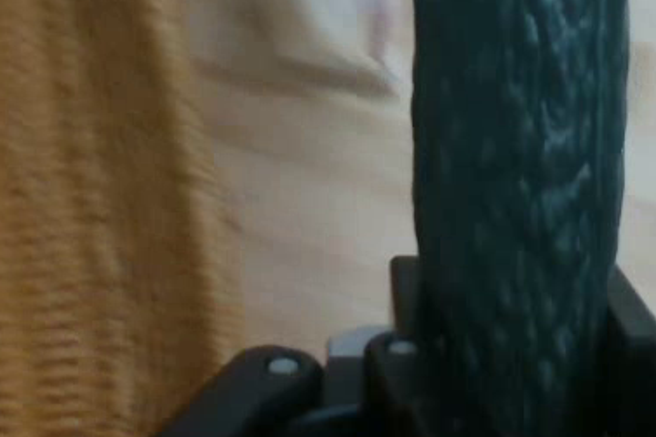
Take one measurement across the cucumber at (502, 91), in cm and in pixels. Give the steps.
Physical size ~ 2.8 cm
Opposite edges: (414, 93), (623, 89)
Size in pixels = sqrt((623 - 414)**2 + (93 - 89)**2) = 209 px
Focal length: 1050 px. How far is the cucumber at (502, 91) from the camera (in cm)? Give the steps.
Depth = focal length * physical size / size in pixels = 1050 * 2.8 / 209 = 14.1 cm
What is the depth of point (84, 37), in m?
0.345
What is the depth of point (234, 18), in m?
0.353
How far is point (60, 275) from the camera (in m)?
0.339
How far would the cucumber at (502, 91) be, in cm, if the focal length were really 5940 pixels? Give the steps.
Depth = focal length * physical size / size in pixels = 5940 * 2.8 / 209 = 79.6 cm
